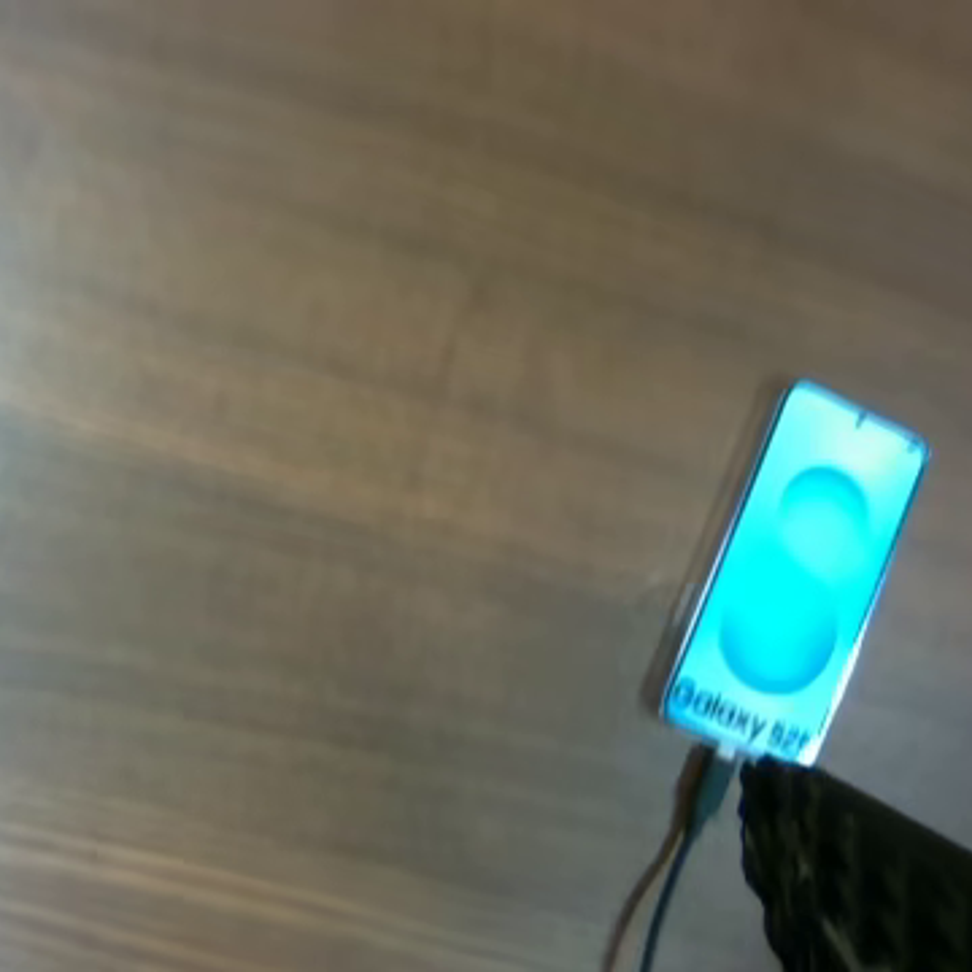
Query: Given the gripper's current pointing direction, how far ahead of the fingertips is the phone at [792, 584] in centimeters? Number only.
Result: 22.5
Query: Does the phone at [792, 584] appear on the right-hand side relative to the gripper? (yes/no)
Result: Yes.
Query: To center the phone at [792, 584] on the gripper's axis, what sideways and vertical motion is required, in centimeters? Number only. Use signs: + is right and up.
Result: (17.3, -11.5)
